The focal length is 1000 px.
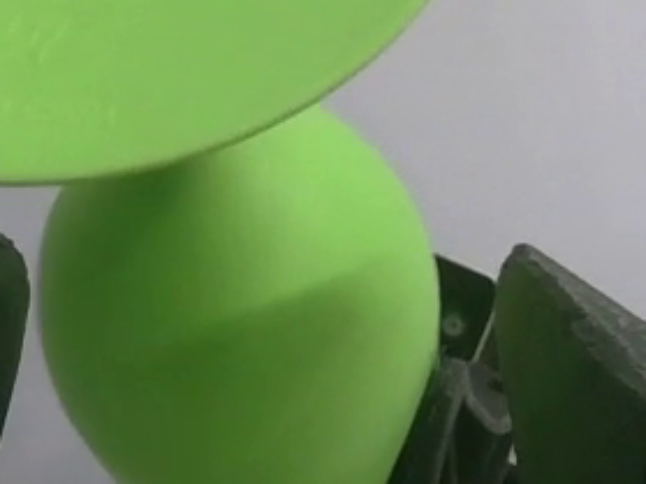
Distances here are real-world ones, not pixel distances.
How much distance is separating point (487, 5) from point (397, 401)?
57.9 cm

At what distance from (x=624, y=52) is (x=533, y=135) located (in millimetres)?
94

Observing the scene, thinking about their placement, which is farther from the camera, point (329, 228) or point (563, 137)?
point (563, 137)

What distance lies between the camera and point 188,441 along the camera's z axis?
0.171 m

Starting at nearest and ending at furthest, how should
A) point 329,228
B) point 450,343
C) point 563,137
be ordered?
point 329,228 < point 450,343 < point 563,137

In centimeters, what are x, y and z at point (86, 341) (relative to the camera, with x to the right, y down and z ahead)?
(-3.8, 1.6, 16.3)

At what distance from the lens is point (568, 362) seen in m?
0.113

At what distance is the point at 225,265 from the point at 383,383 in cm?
4.3

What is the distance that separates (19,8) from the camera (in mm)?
84

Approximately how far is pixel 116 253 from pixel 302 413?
0.141ft

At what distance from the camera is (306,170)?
162mm

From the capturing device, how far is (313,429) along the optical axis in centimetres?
17.7

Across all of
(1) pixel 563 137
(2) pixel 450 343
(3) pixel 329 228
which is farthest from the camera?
(1) pixel 563 137

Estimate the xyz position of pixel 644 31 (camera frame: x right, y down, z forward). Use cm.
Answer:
(24.1, -15.8, 74.2)

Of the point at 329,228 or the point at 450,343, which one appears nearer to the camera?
the point at 329,228

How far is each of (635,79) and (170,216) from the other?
2.158 ft

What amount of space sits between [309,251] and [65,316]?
4.1 cm

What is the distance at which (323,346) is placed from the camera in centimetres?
16.7

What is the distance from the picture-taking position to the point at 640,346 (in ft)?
0.346

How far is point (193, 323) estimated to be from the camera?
0.157 metres

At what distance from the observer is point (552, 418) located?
4.78 inches

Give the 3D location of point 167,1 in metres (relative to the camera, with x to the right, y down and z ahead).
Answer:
(-0.013, -0.020, 0.083)
